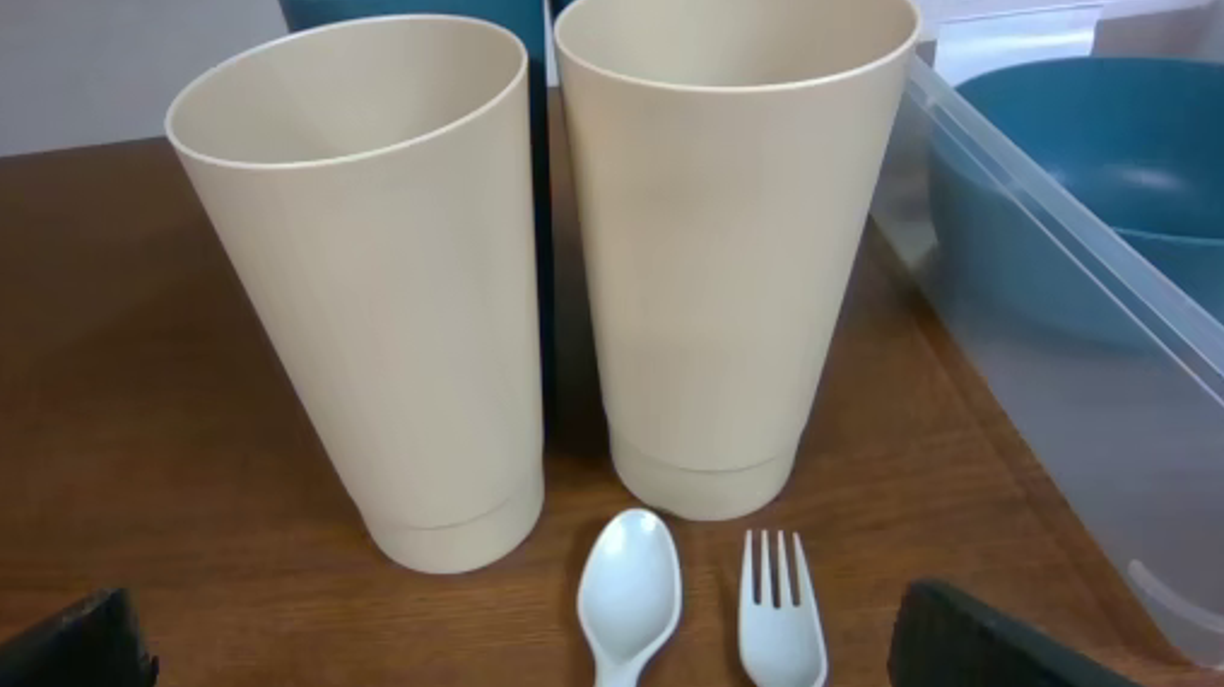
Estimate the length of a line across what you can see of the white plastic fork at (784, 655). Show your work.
Real size ≈ 2.4 cm
Opposite edges: (743, 655), (825, 655)
Size in the image = 825 − 743 = 82 px
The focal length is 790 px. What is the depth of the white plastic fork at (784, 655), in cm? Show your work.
Distance = focal length × real size / size in the image = 790 × 2.4 / 82 = 23.1 cm
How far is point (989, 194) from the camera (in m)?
0.258
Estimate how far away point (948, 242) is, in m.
0.294
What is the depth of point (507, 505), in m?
0.265
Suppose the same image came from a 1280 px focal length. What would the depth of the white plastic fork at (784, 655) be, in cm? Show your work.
Distance = focal length × real size / size in the image = 1280 × 2.4 / 82 = 37.5 cm
